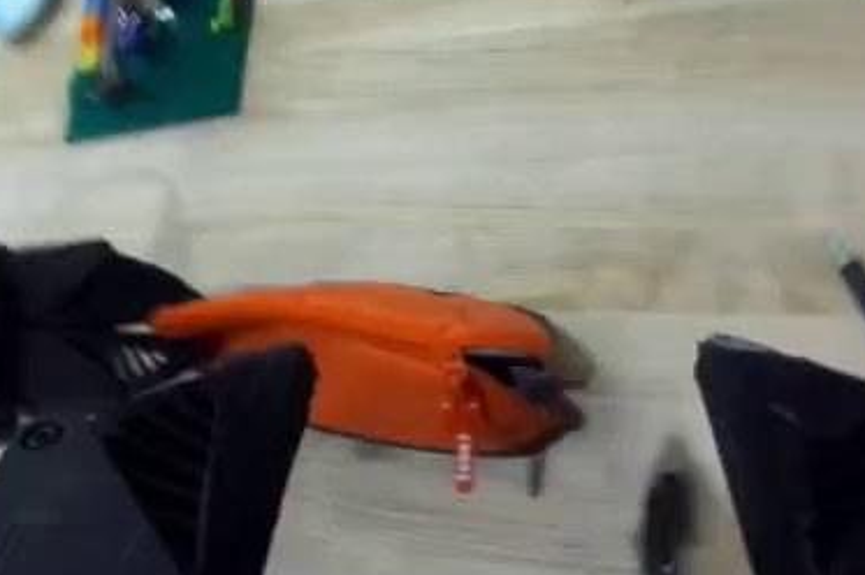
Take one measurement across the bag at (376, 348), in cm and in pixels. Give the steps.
Real size: about 18.0 cm
Endpoints: (245, 289), (564, 433)
Apparent size = sqrt((564 - 245)^2 + (433 - 289)^2) = 350 px
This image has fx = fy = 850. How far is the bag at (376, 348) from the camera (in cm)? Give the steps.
Depth = focal length * real size / apparent size = 850 * 18.0 / 350 = 43.7 cm
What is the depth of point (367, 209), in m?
0.533
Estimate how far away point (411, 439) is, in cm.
43.6
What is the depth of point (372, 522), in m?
0.472
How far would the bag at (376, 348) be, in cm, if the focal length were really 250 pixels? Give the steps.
Depth = focal length * real size / apparent size = 250 * 18.0 / 350 = 12.9 cm
